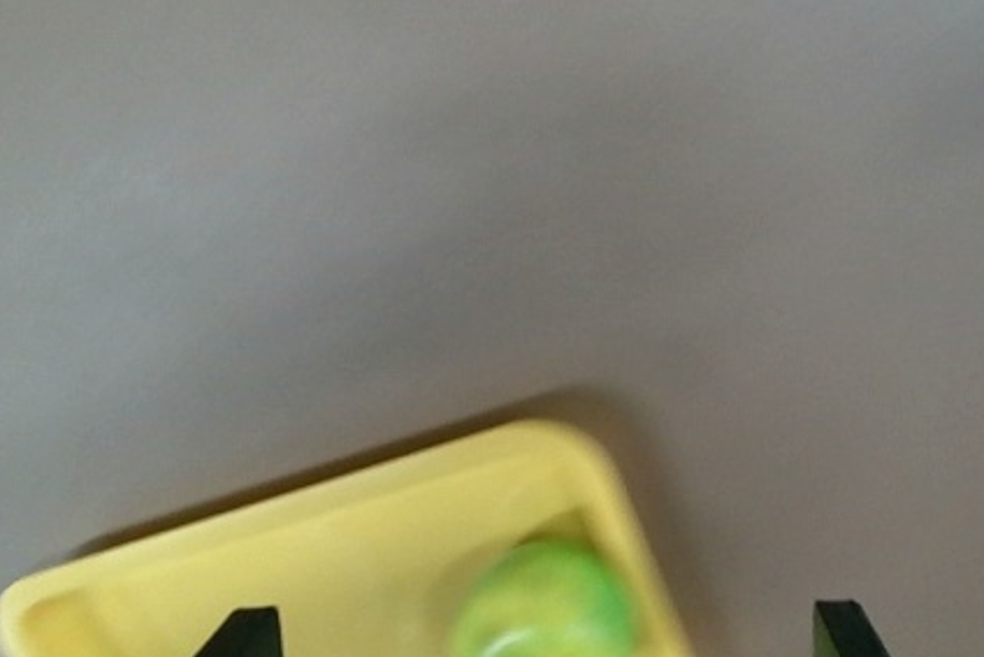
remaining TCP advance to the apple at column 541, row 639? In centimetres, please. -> 20.6 centimetres.
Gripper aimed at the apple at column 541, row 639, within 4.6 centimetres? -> no
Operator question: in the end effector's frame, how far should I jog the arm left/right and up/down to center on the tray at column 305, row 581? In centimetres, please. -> You'd move 14.0 centimetres left and 11.8 centimetres down.
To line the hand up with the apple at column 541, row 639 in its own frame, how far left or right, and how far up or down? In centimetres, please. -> It's 1.6 centimetres left and 11.2 centimetres down.
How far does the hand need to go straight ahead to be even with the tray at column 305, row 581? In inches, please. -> Close to 10.9 inches.
